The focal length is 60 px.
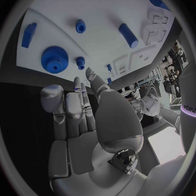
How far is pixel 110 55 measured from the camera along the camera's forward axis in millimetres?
145

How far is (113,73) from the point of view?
0.252m

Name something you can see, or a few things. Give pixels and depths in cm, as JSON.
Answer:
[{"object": "gear", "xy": [54, 60], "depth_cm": 7.8}]

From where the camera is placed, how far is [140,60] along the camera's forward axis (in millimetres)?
184

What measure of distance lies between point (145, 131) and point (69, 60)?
3401 millimetres

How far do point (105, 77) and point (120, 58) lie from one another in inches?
4.48

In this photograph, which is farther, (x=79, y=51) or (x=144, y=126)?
(x=144, y=126)

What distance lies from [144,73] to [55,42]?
582 millimetres

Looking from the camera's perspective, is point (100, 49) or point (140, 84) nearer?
point (100, 49)

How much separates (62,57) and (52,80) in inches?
4.55

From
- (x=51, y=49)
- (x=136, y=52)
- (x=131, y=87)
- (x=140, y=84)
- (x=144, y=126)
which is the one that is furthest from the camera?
(x=144, y=126)

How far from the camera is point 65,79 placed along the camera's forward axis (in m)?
0.186

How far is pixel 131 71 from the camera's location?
0.983 ft

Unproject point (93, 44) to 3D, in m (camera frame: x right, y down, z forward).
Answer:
(-0.009, -0.085, 0.095)

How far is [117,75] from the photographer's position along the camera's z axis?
281mm

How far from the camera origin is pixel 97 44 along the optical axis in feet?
0.322

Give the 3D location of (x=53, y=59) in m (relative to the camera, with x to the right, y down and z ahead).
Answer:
(-0.081, -0.056, 0.077)

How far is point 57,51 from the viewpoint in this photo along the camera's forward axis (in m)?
0.074
